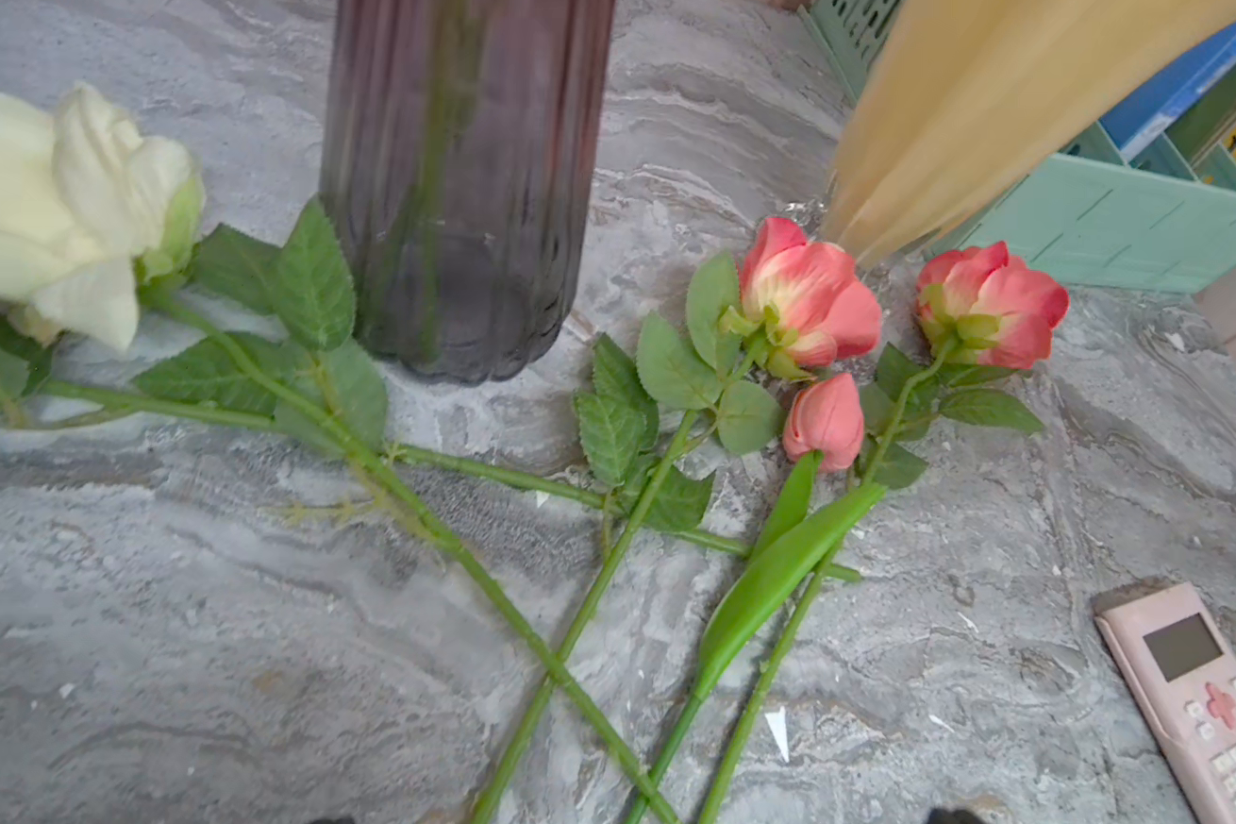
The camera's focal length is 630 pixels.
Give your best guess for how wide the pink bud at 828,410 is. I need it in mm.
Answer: 37 millimetres.
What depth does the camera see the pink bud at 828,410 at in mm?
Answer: 289 millimetres.
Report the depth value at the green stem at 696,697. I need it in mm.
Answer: 239 millimetres.
